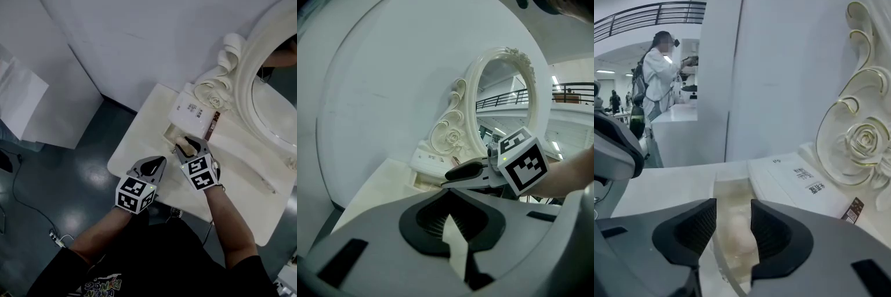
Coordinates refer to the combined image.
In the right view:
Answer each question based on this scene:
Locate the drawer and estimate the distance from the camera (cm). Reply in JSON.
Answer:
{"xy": [724, 185], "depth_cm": 17.6}

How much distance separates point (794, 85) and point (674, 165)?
1.01 metres

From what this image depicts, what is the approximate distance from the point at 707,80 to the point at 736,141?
0.46m

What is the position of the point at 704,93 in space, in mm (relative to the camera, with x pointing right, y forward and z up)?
(-259, 662, 385)

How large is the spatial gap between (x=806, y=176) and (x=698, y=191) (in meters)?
0.23

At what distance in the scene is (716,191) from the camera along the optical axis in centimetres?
15.7

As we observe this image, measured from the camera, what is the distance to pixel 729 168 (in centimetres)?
31.7

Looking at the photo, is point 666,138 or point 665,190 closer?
point 665,190

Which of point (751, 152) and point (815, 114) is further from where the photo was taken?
point (751, 152)

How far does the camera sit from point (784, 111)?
305 millimetres

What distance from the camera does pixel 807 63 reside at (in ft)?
0.66

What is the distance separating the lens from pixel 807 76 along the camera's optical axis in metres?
0.21

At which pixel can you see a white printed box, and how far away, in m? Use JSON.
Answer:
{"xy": [797, 174], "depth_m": 0.172}

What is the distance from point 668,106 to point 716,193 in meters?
1.44

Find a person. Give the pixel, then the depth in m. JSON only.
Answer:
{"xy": [661, 73], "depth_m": 0.887}

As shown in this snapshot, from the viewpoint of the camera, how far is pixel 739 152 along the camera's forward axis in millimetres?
663

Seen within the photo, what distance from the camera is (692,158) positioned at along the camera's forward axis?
0.86 m

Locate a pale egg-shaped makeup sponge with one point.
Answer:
[736,236]

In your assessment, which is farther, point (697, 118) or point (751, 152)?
point (697, 118)

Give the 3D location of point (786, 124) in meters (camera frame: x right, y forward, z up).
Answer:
(0.134, 0.301, 0.070)

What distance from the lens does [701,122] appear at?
0.75 metres
